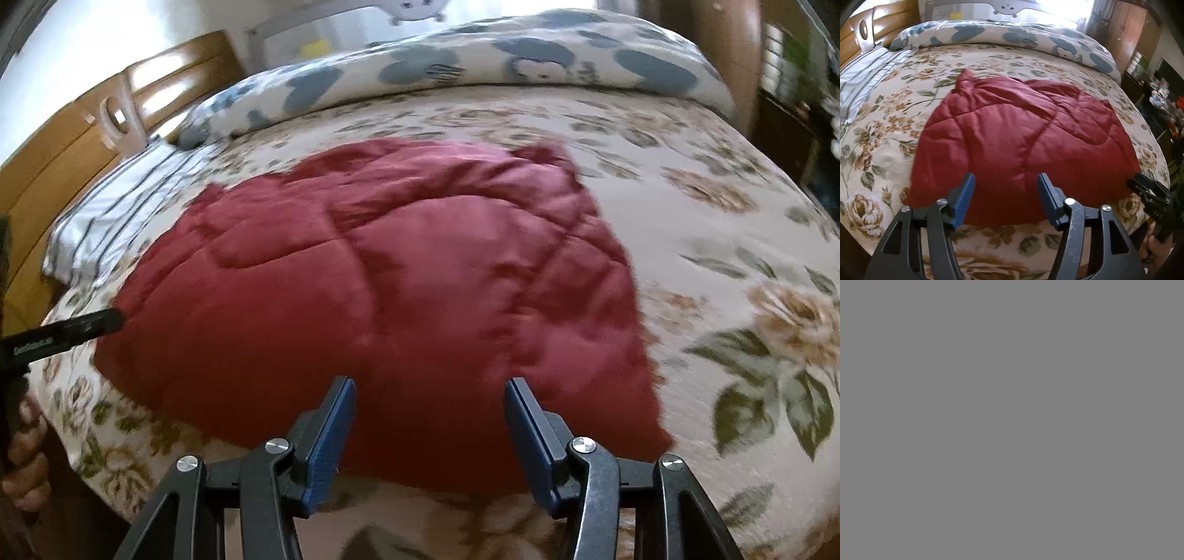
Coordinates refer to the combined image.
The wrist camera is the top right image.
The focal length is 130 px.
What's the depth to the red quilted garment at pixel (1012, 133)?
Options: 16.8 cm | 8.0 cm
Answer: 16.8 cm
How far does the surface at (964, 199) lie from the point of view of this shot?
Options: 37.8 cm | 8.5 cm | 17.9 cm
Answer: 8.5 cm
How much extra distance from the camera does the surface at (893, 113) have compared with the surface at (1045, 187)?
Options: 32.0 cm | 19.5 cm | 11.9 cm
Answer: 19.5 cm
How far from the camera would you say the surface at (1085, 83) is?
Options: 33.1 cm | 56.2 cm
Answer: 56.2 cm
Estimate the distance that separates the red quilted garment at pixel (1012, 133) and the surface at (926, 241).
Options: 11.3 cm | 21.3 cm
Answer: 21.3 cm
